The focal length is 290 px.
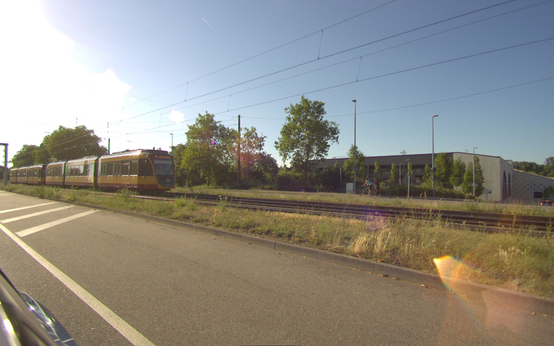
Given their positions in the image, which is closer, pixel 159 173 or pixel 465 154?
pixel 159 173

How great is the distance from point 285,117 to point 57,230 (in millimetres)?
28712

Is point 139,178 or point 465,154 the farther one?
point 465,154

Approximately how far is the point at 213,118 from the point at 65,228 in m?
46.1

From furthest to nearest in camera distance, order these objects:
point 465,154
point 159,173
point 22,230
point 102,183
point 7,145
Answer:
point 465,154
point 7,145
point 102,183
point 159,173
point 22,230

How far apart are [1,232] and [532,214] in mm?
16542

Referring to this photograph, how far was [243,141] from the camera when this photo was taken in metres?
42.4

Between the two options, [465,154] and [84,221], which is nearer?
[84,221]

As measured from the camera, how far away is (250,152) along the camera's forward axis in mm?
43057

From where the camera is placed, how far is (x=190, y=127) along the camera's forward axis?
172 ft

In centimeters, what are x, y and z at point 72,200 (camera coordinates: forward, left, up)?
(1612, 1120, -156)

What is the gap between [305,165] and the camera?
36.4m

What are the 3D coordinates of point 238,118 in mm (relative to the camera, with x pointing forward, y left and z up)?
(46582, 5488, 8391)

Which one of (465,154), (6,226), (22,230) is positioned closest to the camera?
(22,230)

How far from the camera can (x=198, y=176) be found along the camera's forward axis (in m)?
65.4

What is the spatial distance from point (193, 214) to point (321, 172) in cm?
3326

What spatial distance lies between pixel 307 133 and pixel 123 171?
19283mm

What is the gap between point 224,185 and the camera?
4944cm

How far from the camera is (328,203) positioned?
589 inches

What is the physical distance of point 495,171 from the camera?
74.7m

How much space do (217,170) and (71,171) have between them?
807 inches

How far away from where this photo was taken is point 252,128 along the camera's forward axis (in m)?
41.8

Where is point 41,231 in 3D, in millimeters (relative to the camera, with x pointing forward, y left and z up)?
(8010, 6428, -1597)
